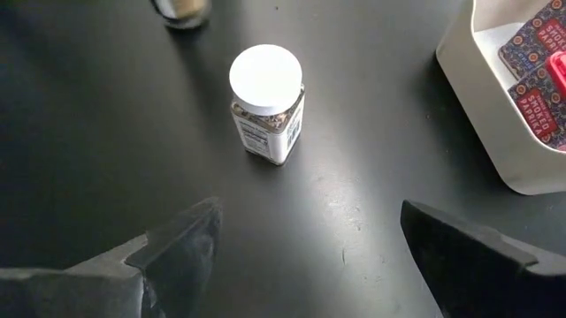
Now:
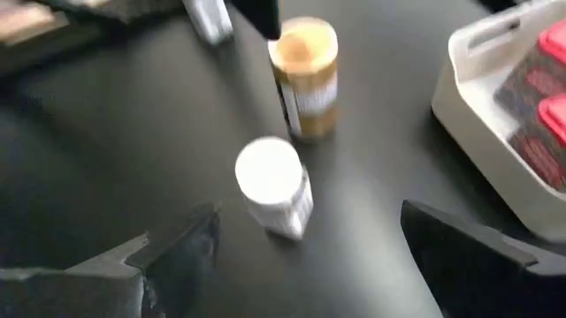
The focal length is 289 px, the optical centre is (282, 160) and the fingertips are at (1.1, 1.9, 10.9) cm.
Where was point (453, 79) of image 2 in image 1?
[468, 26]
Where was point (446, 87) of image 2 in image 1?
[456, 33]
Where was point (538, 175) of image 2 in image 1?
[529, 130]
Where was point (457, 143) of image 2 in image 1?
[454, 93]
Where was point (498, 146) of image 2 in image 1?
[500, 97]
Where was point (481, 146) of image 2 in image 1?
[480, 97]
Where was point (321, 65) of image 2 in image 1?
out of view
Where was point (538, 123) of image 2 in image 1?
[543, 77]
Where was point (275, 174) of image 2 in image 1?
[272, 83]
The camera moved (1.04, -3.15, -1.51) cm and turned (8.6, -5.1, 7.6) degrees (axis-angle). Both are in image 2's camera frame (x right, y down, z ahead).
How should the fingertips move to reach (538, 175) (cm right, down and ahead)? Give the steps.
In image 1: (529, 130)
Lens distortion: small
Without the rotation = (529, 130) rotated by (-8.6, 5.1, -7.6) degrees = (569, 136)
Parallax in y = 136 - 175 = -39 px
Pixels from centre = 136 - 160 = -24 px
Depth = (focal length * move down - pixels from centre * move ahead) / parallax = (289 * (-3.15) - (-24) * (-1.51)) / (-39) = (-910.35 - 36.24) / (-39) = -946.59 / (-39) = 24.3 cm
Right of the camera ~ 21.8 cm
Down from the camera ~ 1.2 cm
From the fingertips = (right, down, depth) - fingertips = (21.8, 1.2, 24.3) - (1.1, 1.9, 10.9) = (20.7, -0.7, 13.4) cm
Would closing now pinch that exact spot? no
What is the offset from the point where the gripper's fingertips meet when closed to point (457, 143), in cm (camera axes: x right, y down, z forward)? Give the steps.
In image 1: (454, 93)
Lens distortion: small
Without the rotation = (454, 93) rotated by (-8.6, 5.1, -7.6) degrees = (477, 111)
Parallax in y = 111 - 143 = -32 px
Pixels from centre = 111 - 160 = -49 px
Depth = (focal length * move down - pixels from centre * move ahead) / parallax = (289 * (-3.15) - (-49) * (-1.51)) / (-32) = (-910.35 - 73.99) / (-32) = -984.34 / (-32) = 30.8 cm
Right of the camera ~ 18.9 cm
Down from the camera ~ -1.9 cm
From the fingertips = (right, down, depth) - fingertips = (18.9, -1.9, 30.8) - (1.1, 1.9, 10.9) = (17.8, -3.8, 19.9) cm
Would closing now pinch that exact spot? no
